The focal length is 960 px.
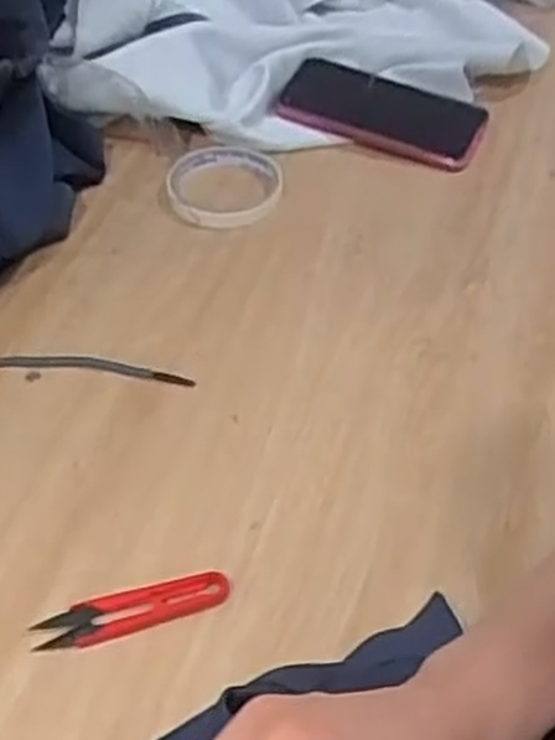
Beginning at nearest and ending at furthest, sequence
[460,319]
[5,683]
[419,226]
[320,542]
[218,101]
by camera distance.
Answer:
[5,683], [320,542], [460,319], [419,226], [218,101]

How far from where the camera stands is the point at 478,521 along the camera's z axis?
532mm

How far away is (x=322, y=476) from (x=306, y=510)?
0.026 metres

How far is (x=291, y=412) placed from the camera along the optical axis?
0.588 meters

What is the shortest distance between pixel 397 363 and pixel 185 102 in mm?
310

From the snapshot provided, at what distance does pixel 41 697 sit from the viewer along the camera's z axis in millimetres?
454

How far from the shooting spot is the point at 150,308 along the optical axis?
652 millimetres

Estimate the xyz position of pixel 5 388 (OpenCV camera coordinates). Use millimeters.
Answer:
(-173, 12, 602)

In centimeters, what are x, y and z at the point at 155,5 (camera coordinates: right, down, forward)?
(-10.1, -29.6, 80.8)

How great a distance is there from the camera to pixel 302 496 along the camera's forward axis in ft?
1.780

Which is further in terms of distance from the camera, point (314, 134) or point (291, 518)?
point (314, 134)

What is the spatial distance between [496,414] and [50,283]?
0.317 m

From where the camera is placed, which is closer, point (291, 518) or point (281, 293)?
point (291, 518)

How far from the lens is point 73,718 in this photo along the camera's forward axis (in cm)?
44.8

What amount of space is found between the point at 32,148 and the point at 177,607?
0.372 m

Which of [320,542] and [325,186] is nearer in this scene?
[320,542]

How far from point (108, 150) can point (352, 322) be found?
278mm

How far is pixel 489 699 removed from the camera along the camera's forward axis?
0.299 metres

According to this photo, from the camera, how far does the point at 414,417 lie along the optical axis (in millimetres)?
586

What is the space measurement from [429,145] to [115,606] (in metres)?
0.471

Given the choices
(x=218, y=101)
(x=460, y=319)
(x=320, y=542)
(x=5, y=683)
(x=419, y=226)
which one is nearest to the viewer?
(x=5, y=683)

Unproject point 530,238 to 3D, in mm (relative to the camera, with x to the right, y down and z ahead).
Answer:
(184, -94, 722)

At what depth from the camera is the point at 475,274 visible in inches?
27.07
